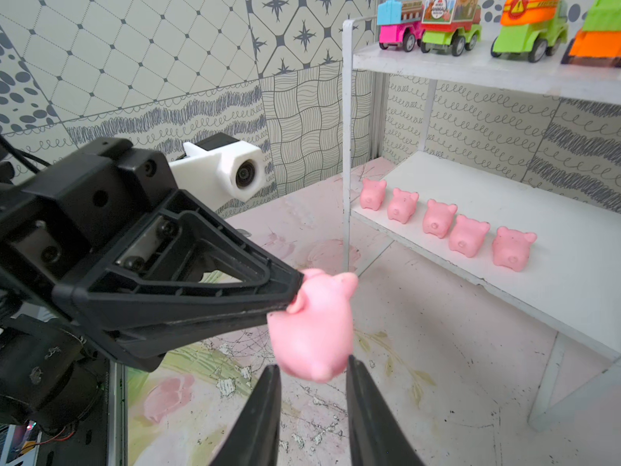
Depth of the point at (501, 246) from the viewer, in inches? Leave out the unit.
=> 10.3
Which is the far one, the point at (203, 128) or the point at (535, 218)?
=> point at (203, 128)
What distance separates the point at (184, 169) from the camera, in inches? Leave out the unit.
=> 6.5
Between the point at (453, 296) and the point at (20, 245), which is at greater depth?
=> point at (453, 296)
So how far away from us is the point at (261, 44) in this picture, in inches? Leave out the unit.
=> 20.3
